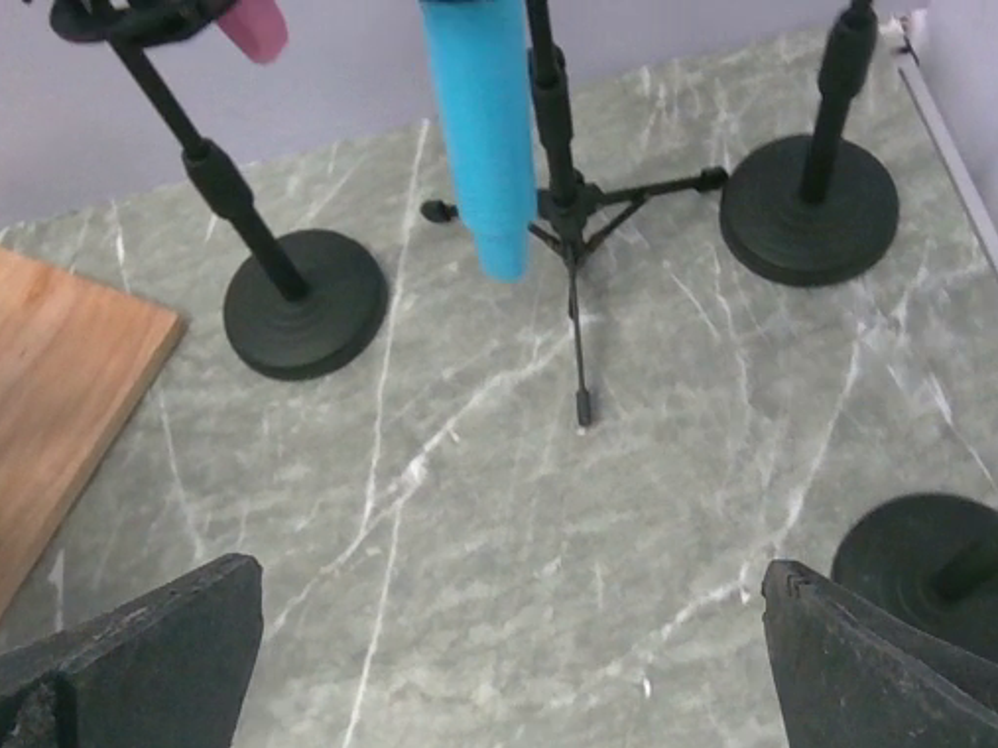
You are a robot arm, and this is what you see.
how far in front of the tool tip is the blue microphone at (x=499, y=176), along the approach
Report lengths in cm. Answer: 20.4
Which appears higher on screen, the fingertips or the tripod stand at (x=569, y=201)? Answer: the tripod stand at (x=569, y=201)
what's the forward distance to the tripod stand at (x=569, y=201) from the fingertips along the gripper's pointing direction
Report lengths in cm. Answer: 34.8
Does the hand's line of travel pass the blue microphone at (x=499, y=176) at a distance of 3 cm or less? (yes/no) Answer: no
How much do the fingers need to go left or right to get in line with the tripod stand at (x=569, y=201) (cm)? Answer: 2.1 to the right
